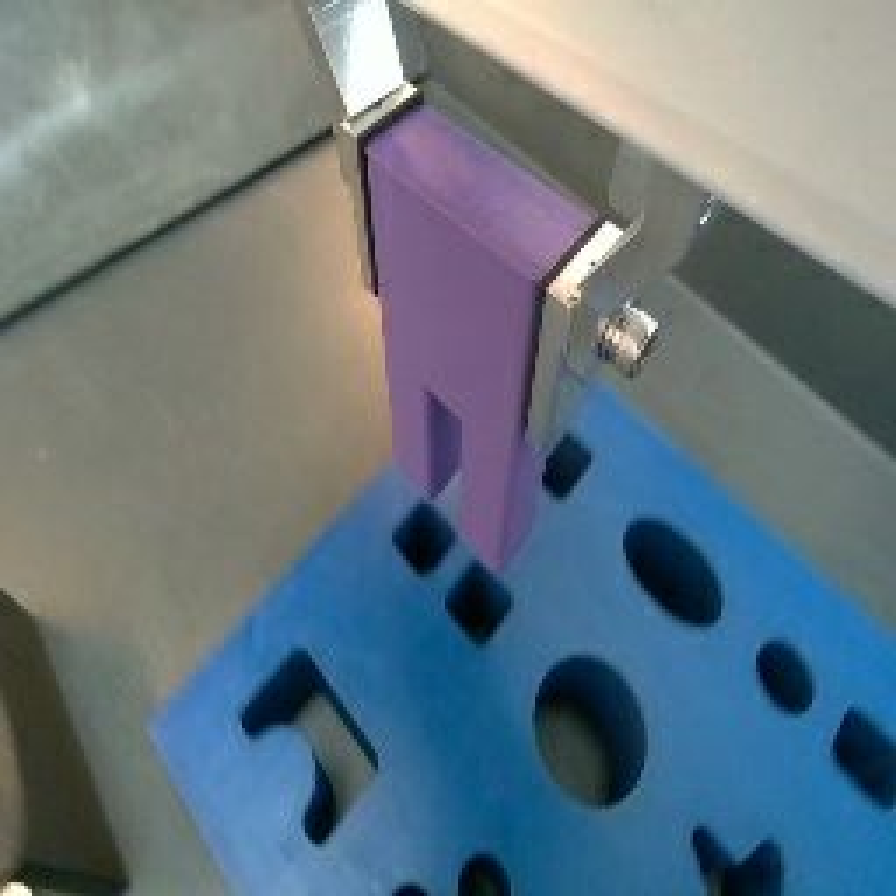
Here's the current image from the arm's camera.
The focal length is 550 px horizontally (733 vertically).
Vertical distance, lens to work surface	0.27 m.
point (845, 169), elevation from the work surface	0.23 m.
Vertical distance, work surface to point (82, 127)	0.05 m.
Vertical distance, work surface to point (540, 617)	0.05 m.
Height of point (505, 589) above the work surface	0.05 m.
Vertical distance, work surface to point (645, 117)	0.22 m.
